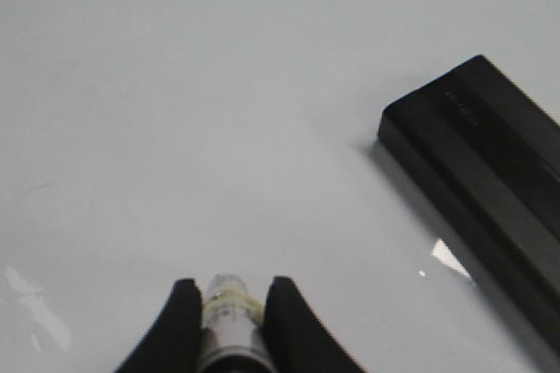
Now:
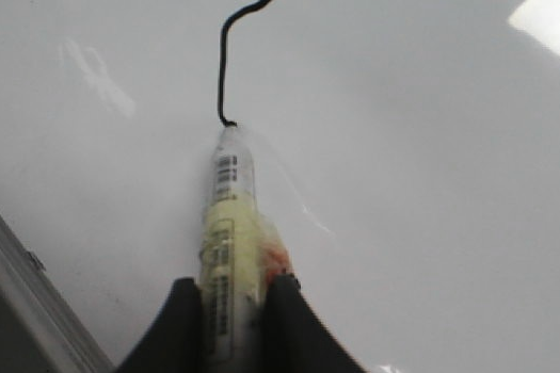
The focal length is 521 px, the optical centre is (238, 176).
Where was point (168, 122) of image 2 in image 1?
out of view
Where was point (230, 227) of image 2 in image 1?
out of view
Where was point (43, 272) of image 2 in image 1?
out of view
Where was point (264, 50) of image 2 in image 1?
hidden
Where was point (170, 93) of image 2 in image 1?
out of view
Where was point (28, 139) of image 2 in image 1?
out of view
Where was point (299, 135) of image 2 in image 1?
out of view
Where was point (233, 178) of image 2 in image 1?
out of view
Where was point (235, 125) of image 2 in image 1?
out of view
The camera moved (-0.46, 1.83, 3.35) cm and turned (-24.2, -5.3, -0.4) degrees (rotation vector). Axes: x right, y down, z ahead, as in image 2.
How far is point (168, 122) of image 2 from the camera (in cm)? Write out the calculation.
Same point in image 1: out of view, so can't triangulate
Depth ≈ 20.7 cm
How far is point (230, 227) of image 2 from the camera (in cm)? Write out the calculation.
Same point in image 1: out of view, so can't triangulate
Depth ≈ 11.6 cm
